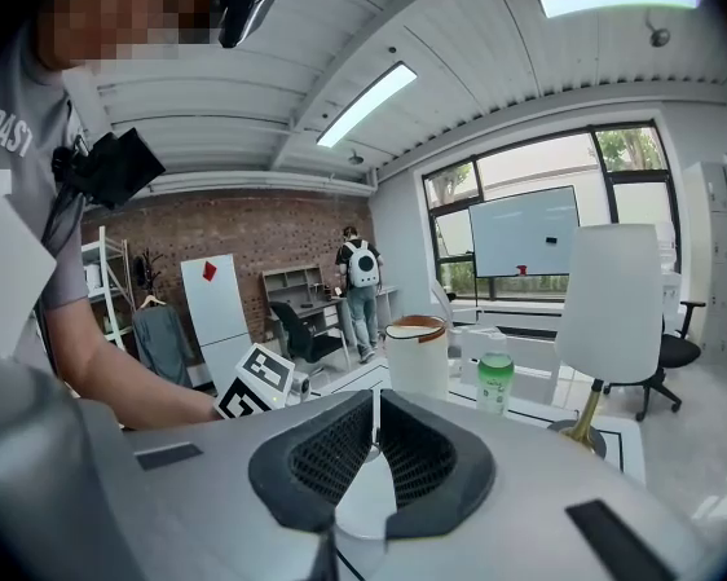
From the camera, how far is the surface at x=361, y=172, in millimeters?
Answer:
3365 mm.
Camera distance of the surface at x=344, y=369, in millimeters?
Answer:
2259 mm.
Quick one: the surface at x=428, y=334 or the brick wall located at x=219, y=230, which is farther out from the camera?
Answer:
The brick wall located at x=219, y=230.
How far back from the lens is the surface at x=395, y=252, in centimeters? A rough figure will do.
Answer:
361 cm.
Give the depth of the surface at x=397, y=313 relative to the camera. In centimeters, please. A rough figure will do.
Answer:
385 cm.
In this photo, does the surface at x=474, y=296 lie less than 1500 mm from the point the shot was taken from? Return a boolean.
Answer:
False
